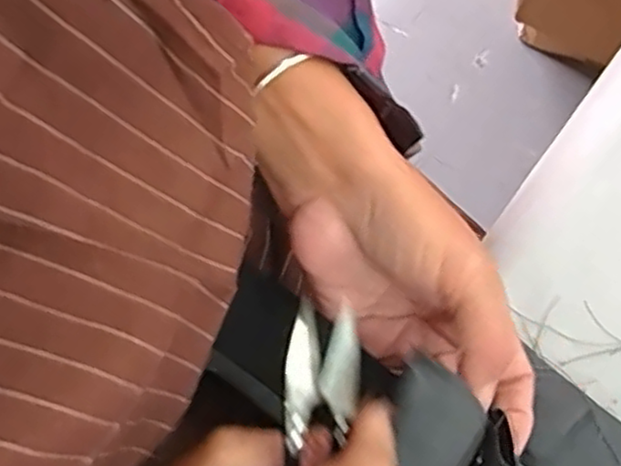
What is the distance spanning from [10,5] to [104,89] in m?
0.030

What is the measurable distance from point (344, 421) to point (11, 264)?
0.108 meters

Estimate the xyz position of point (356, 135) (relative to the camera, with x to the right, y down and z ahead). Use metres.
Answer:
(0.018, -0.037, 0.268)

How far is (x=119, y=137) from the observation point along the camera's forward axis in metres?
0.196

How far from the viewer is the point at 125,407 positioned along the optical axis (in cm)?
20.4

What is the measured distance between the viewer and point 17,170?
17.4 centimetres

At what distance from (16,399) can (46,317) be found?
0.022 meters

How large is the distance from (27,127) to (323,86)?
126 mm

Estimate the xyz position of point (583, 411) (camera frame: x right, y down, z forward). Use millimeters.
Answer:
(123, 81, 301)

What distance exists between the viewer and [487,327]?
9.74 inches

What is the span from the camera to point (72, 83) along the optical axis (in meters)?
0.180

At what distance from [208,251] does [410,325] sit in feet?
0.347

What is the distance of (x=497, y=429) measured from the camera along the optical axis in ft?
0.826

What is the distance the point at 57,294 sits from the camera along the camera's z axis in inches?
7.55

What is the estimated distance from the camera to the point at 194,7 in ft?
0.606

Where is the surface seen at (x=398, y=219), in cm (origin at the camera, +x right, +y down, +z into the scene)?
(3.3, -0.5, 25.4)

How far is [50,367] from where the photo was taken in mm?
185
